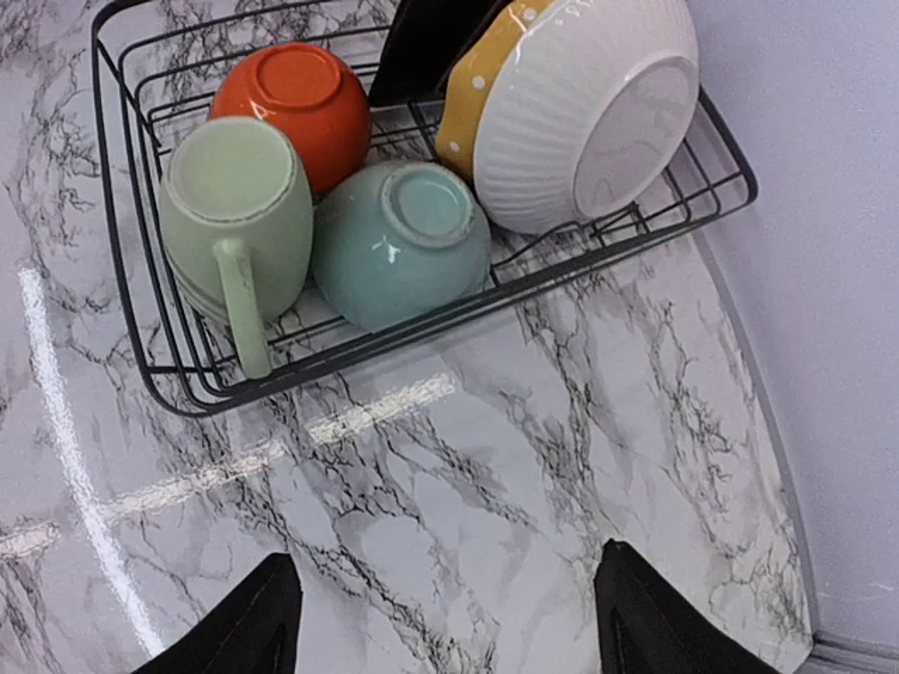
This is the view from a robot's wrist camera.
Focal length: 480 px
Should the operator aim the camera further right or left to frame the mug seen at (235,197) in the middle? Left
Suppose a robot must pull the mug, not push it, so it ends up further off-centre in the image. Which side of the mug should the gripper hold, left or right? Left
In a horizontally flipped, selfie-style version of this photo, is the white ribbed dish seen at (592,104) on the right or left? Left
Which side of the photo is the orange bowl seen at (295,84) not on, left or right? Right
